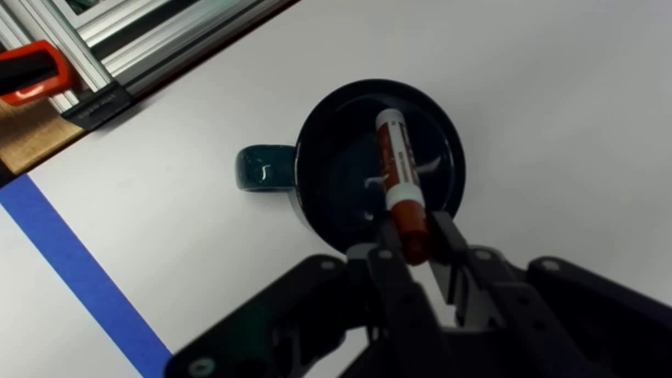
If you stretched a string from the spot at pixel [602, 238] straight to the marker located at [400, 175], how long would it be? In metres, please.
Estimated: 0.279 m.
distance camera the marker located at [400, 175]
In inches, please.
Approximately 7.5 in.
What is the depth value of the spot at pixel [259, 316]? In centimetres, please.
It's 9.7 cm away.
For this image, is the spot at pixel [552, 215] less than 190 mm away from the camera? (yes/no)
no
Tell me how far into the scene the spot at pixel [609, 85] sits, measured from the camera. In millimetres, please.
Maybe 374 mm.
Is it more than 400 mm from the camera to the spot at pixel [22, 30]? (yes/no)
no
